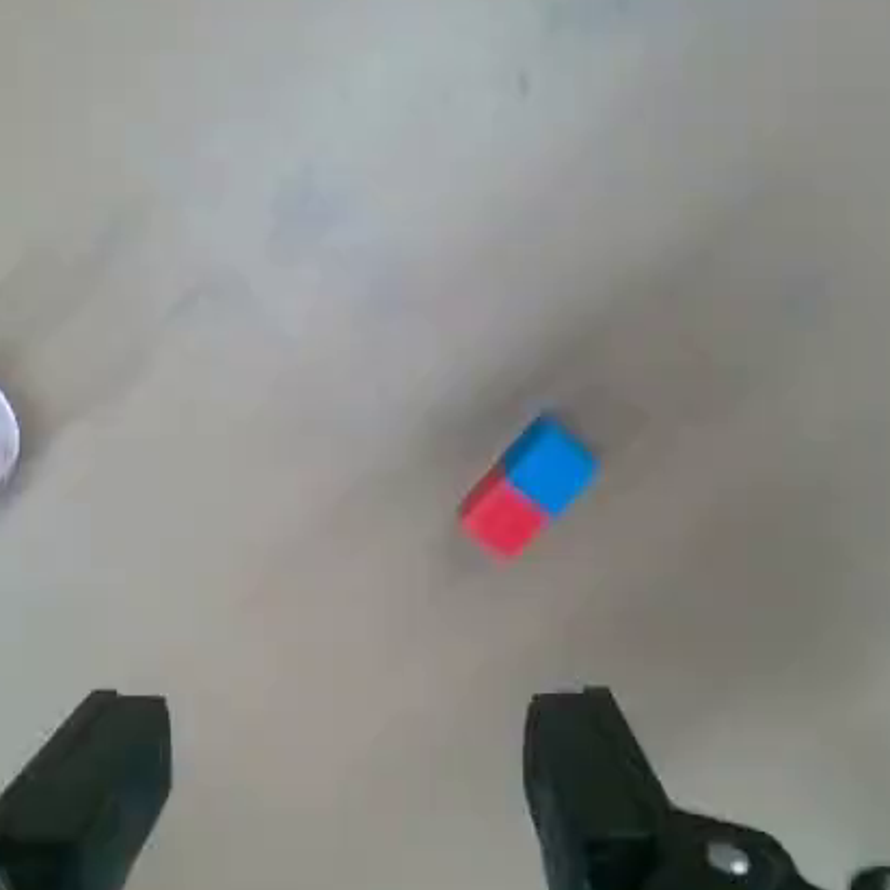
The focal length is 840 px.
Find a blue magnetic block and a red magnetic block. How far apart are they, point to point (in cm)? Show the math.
Blue magnetic block: at (547, 465), depth ≈ 43.8 cm
Red magnetic block: at (500, 519), depth ≈ 44.5 cm
Gap across the image ≈ 3.8 cm
Depth gap = 44.5 − 43.8 = 0.7 cm
Straight-line distance = √(gap across the image² + depth gap²) = √(3.8² + 0.7²) = 3.9 cm
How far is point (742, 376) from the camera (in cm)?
45.5
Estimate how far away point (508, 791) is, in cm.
53.8
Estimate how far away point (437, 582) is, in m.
0.500
